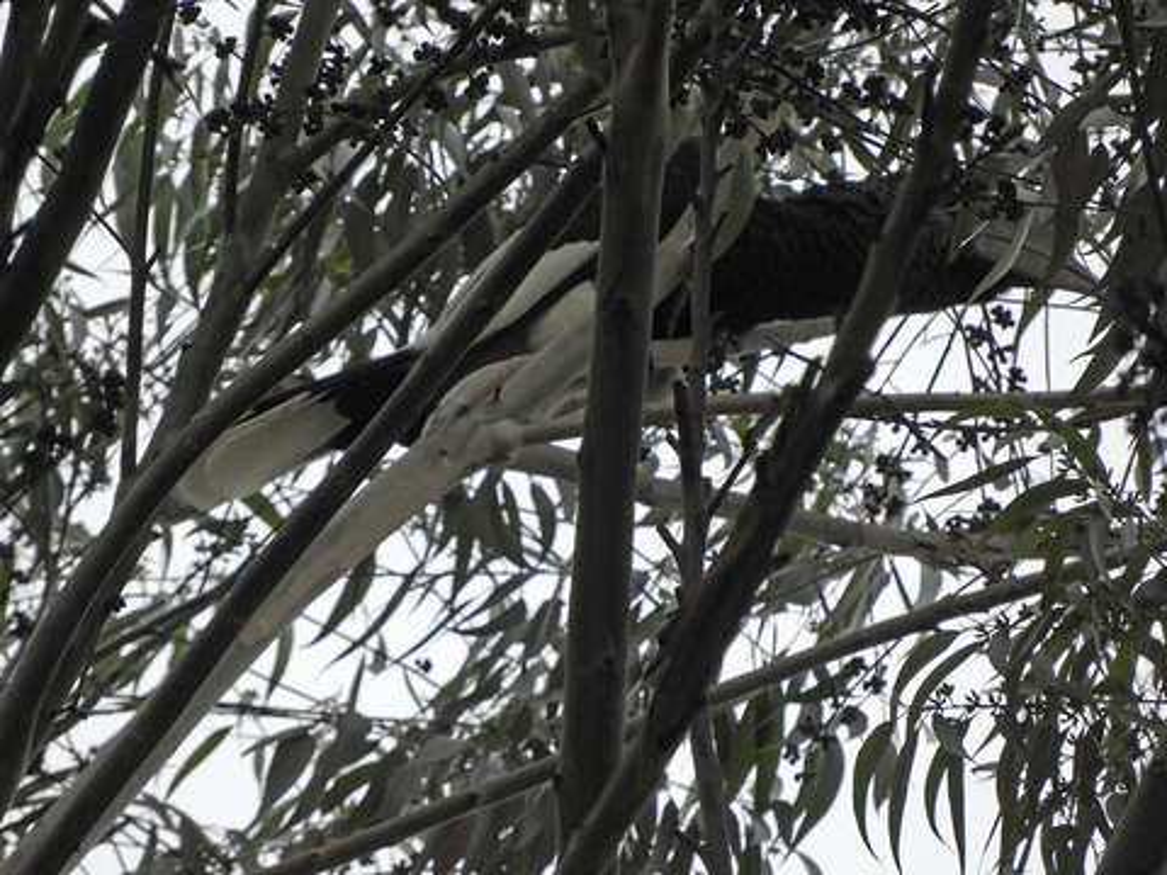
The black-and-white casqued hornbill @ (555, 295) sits 6.8 ft from the camera.
